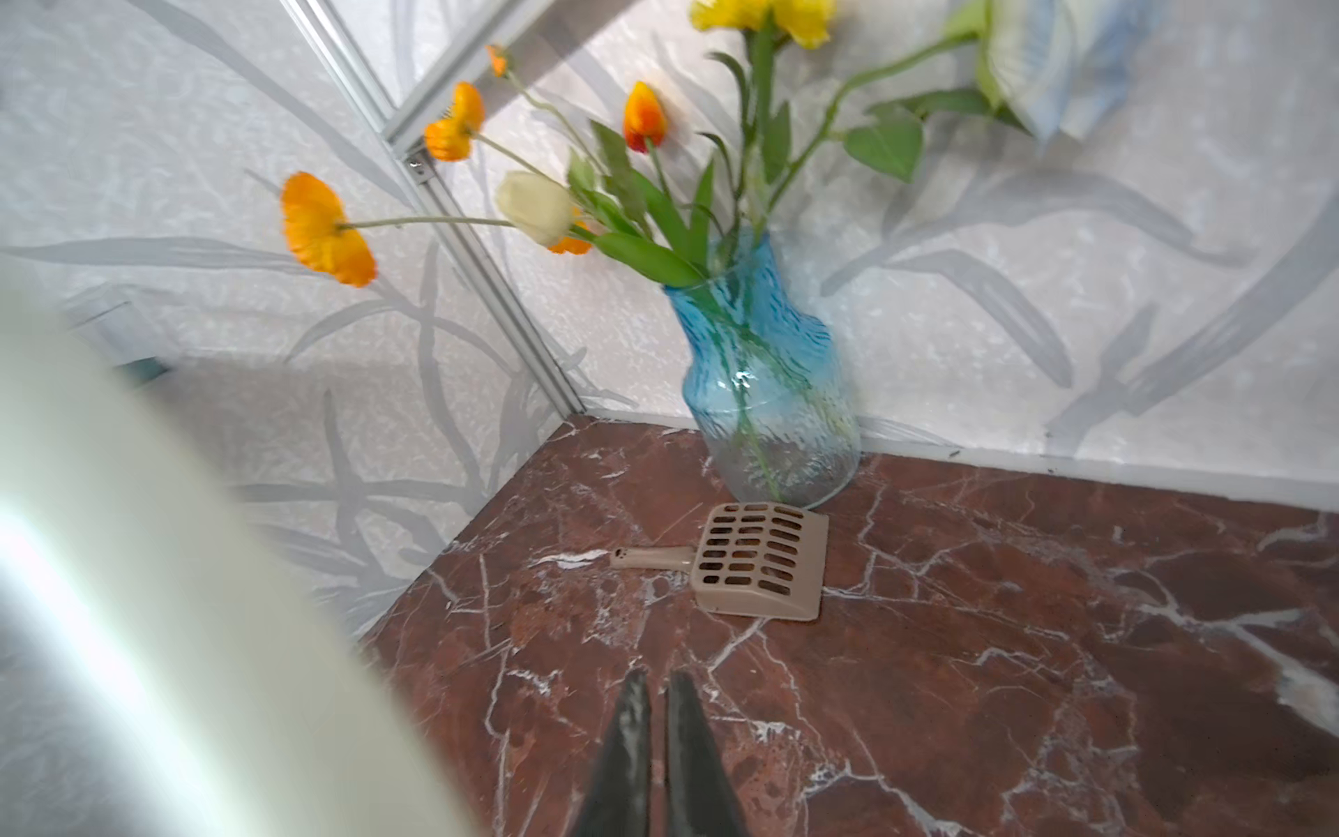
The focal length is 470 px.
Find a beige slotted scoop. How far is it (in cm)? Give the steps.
Location: (755, 562)
Opposite edges: (713, 612), (723, 504)
Apparent size = √((723 - 713)² + (612 - 504)²) = 108 px
Actual size ≈ 8.2 cm
Distance = focal length × actual size / apparent size = 470 × 8.2 / 108 = 35.7 cm
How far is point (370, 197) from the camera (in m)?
0.562
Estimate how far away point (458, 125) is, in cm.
34.6
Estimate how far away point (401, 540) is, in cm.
61.4
